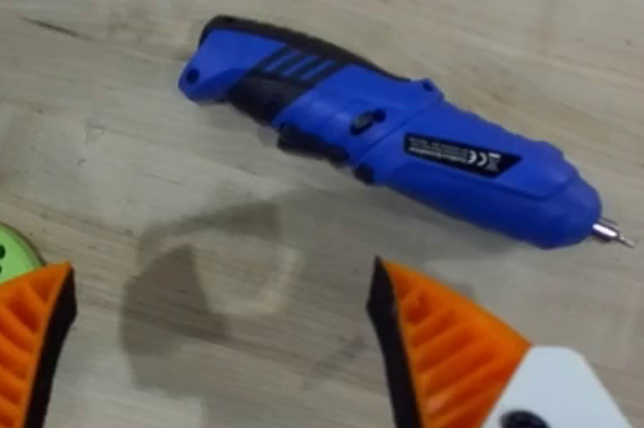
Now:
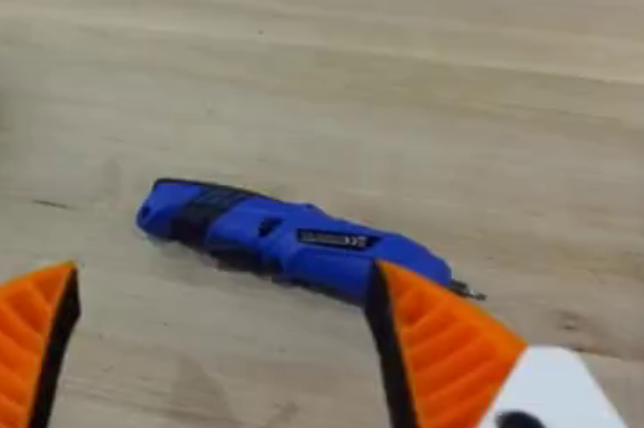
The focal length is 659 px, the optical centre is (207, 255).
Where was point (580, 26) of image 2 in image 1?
out of view
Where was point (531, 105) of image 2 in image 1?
out of view
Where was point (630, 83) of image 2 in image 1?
out of view
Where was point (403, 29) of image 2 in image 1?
out of view
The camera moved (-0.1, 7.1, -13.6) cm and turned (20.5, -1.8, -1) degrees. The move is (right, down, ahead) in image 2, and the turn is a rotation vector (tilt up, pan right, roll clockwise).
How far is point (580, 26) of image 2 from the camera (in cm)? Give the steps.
Same point in image 1: out of view, so can't triangulate
Estimated depth ≈ 44.3 cm
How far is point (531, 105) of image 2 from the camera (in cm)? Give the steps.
Same point in image 1: out of view, so can't triangulate
Estimated depth ≈ 42.0 cm
